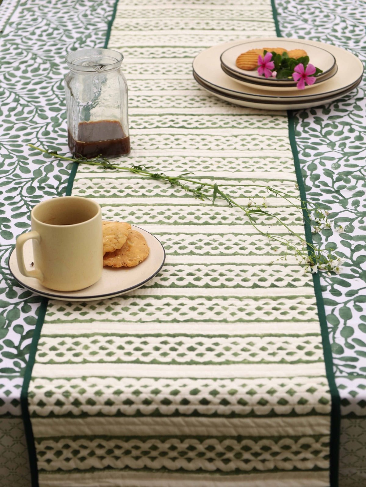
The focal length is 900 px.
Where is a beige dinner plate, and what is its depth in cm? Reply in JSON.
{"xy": [272, 103], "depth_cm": 137.0}
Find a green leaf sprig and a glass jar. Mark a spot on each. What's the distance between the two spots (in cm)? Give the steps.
Green leaf sprig: pixel (250, 209), depth: about 115.2 cm
Glass jar: pixel (97, 104), depth: about 125.4 cm
Gap across the image: about 25.5 cm
Depth gap = 125.4 - 115.2 = 10.2 cm
Straight-line distance = sqrt(gap across the image^2 + depth gap^2) = sqrt(25.5^2 + 10.2^2) = 27.5 cm
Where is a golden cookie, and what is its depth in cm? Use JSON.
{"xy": [128, 252], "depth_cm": 103.7}
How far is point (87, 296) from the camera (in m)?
0.986
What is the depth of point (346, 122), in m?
1.371
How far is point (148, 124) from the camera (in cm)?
136.0
